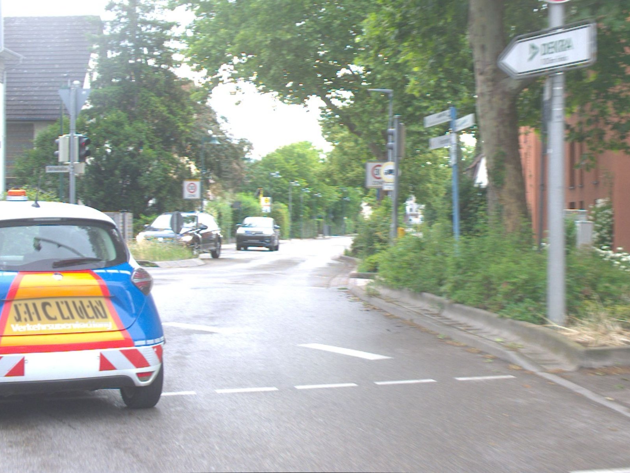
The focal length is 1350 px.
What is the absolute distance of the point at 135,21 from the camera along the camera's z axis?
64974 mm

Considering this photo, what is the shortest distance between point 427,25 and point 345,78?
28.2 metres

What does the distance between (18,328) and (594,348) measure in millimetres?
5435

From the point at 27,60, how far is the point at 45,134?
15.1 ft

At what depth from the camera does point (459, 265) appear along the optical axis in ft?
58.3

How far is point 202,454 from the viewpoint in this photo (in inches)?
325

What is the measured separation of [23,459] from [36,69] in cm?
6129

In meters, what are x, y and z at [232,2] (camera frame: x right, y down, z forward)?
(-2.86, -8.04, 46.70)

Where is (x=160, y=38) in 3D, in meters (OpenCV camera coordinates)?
(-7.38, -9.38, 64.25)

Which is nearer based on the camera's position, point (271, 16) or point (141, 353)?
point (141, 353)

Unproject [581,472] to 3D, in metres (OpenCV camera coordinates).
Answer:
(1.48, 1.30, 7.53)

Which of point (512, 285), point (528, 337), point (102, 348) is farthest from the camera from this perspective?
point (512, 285)

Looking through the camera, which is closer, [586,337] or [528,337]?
[586,337]

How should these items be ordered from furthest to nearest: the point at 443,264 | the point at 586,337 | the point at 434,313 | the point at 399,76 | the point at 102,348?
the point at 399,76 → the point at 443,264 → the point at 434,313 → the point at 586,337 → the point at 102,348

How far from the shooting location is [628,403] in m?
9.95

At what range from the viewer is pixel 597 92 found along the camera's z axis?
2344cm

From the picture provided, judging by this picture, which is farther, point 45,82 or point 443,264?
point 45,82

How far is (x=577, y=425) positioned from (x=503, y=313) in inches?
210

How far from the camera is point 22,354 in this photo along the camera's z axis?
28.4 feet

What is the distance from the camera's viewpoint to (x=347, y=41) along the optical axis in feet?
139

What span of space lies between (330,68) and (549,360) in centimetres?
3446

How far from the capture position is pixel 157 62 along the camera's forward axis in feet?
211

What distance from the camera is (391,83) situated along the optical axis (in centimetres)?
4096
